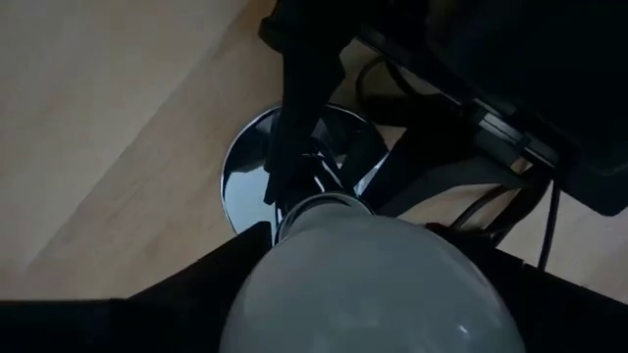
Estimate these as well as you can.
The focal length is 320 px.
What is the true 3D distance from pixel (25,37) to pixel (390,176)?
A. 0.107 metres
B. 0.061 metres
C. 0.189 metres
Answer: C
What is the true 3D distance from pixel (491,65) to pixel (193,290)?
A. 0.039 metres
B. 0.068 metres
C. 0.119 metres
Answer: B
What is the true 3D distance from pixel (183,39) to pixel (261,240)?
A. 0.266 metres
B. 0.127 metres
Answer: B
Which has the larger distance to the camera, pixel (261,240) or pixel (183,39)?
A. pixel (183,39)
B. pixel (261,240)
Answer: A
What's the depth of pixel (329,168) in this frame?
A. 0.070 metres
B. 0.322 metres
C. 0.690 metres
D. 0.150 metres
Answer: D
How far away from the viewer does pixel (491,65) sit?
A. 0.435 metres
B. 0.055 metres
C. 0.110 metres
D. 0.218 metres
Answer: B
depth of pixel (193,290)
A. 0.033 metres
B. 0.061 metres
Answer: B
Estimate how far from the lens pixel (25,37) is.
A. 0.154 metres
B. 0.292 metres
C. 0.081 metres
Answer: A
